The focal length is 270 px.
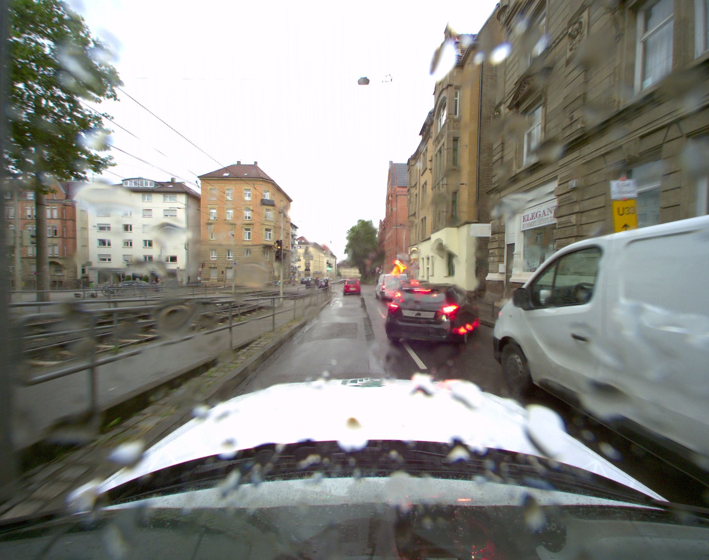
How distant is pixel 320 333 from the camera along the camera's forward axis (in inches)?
292

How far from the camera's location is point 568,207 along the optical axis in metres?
8.20

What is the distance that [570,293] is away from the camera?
2.61 m

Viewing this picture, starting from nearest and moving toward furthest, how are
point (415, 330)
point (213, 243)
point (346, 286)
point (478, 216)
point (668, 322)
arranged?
point (668, 322) < point (415, 330) < point (478, 216) < point (346, 286) < point (213, 243)

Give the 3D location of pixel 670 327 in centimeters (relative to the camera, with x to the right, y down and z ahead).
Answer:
(201, 32, 171)

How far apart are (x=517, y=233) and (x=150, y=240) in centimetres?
5846

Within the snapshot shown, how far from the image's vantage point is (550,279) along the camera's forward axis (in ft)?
9.53

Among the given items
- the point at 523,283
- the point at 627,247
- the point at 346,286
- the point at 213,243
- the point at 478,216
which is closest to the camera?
the point at 627,247

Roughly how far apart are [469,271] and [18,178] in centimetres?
1708

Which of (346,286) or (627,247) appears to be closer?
(627,247)

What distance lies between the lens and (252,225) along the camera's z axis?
4838 cm

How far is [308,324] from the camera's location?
881 centimetres

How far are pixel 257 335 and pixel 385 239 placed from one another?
244 ft

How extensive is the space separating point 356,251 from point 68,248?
60200 mm

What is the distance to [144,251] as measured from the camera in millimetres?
48457

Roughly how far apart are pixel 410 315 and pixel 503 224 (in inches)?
359

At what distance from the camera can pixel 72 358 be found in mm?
4985

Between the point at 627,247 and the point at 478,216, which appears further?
the point at 478,216

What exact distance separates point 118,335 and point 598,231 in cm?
1075

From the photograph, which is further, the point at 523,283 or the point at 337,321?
the point at 337,321

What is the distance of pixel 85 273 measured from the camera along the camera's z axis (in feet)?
167

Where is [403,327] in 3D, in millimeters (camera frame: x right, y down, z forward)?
(951, 1062, 5759)

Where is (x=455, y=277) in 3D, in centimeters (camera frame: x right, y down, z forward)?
(653, -5, 1810)
